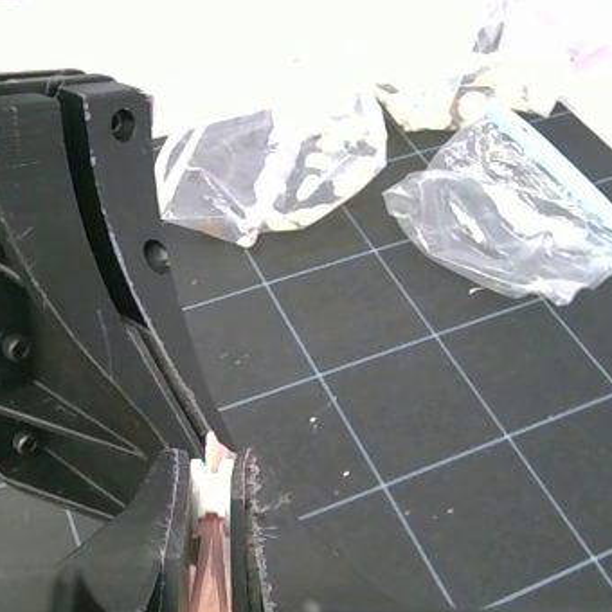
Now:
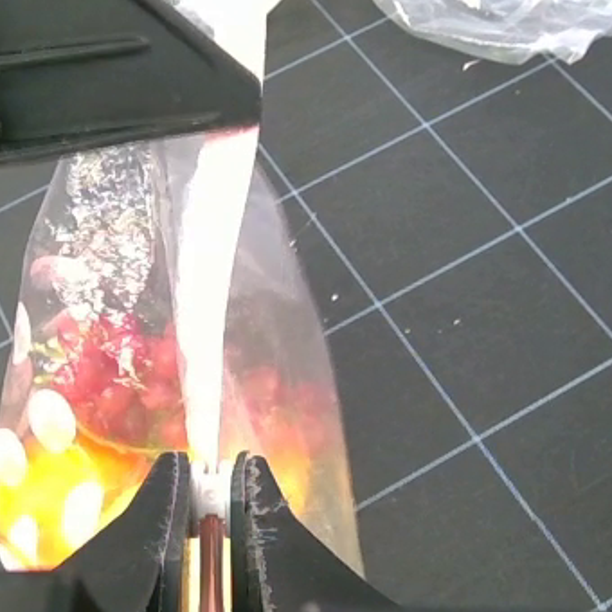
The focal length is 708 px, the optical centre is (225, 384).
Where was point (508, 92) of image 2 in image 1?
[505, 319]
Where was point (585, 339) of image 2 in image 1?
[560, 542]
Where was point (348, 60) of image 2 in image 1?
[374, 269]
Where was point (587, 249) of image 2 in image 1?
[564, 463]
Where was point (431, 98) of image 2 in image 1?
[440, 313]
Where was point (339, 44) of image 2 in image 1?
[367, 254]
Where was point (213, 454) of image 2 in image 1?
moved
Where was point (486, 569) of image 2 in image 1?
out of view
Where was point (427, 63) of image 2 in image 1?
[440, 284]
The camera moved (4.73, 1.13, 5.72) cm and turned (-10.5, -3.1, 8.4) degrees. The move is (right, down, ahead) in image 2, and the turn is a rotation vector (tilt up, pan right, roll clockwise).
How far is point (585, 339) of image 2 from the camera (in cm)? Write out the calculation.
In image 1: (560, 542)
Lens distortion: small
With the camera's turn undone = (560, 542) rotated by (10.5, 3.1, -8.4) degrees = (612, 359)
Disparity in x = 612 - 585 = 27 px
Pixels from centre = 612 - 225 = 387 px
Depth = (focal length * move right - pixels from centre * move ahead) / disparity = (708 * 4.73 - 387 * 5.72) / 27 = (3348.84 - 2213.64) / 27 = 1135.2 / 27 = 42.0 cm
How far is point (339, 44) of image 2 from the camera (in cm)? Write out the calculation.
In image 1: (367, 254)
Lens distortion: small
With the camera's turn undone = (367, 254) rotated by (10.5, 3.1, -8.4) degrees = (384, 87)
Disparity in x = 384 - 339 = 45 px
Pixels from centre = 384 - 225 = 159 px
Depth = (focal length * move right - pixels from centre * move ahead) / disparity = (708 * 4.73 - 159 * 5.72) / 45 = (3348.84 - 909.48) / 45 = 2439.36 / 45 = 54.2 cm
